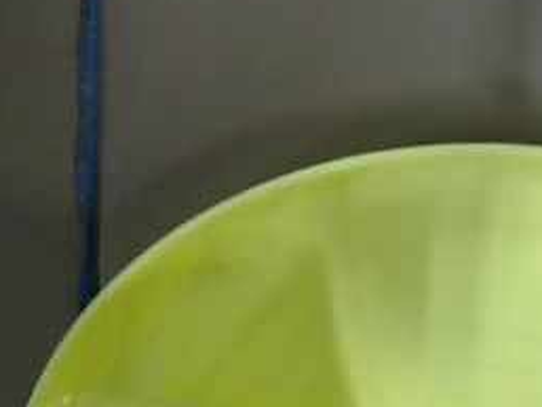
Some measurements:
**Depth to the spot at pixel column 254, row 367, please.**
20.5 centimeters.

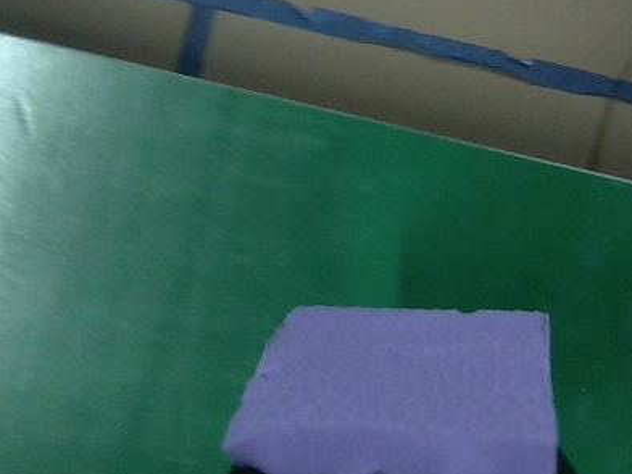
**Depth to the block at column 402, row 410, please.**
13.8 centimeters.

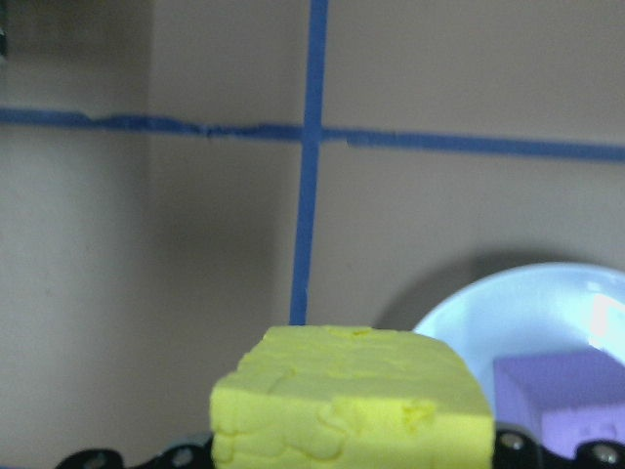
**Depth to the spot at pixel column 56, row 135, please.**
27.0 centimeters.

